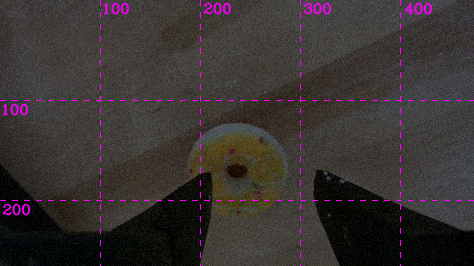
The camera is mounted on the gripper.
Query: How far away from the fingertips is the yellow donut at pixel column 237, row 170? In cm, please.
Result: 1.5 centimetres.
